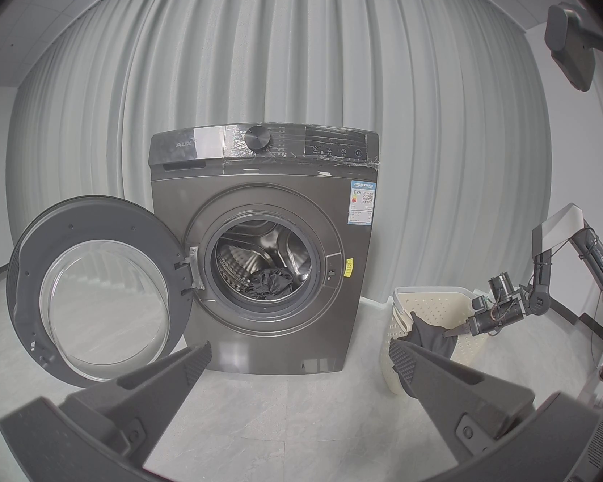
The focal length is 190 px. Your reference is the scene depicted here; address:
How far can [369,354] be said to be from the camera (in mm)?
754

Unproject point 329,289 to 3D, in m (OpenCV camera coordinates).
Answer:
(0.081, 0.141, 0.535)

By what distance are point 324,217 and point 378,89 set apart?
2.906ft

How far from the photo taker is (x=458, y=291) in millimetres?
657

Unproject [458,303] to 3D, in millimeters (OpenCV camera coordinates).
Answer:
(692, 266, 655)

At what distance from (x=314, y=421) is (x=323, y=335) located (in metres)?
0.31

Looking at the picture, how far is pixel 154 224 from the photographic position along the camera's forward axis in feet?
1.17

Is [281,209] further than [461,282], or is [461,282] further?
[461,282]

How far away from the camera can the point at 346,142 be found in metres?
0.42

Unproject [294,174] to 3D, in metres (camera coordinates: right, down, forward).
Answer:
(-0.017, -0.159, 0.433)

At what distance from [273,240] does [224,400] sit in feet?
2.15

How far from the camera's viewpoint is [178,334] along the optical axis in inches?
16.97

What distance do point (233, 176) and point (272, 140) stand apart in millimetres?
126

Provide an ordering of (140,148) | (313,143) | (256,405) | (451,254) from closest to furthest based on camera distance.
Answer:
(313,143) → (256,405) → (140,148) → (451,254)

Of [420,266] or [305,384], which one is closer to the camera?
[305,384]

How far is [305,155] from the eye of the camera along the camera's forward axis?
414mm

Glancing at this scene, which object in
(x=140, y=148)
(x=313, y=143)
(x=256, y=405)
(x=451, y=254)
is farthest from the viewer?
(x=451, y=254)

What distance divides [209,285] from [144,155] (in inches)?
36.99

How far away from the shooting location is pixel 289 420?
46.5 centimetres

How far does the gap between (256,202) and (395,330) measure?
0.62 meters

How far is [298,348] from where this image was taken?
1.946 feet

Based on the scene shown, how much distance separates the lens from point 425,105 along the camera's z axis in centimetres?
79.1

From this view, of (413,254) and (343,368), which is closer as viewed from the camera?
(343,368)
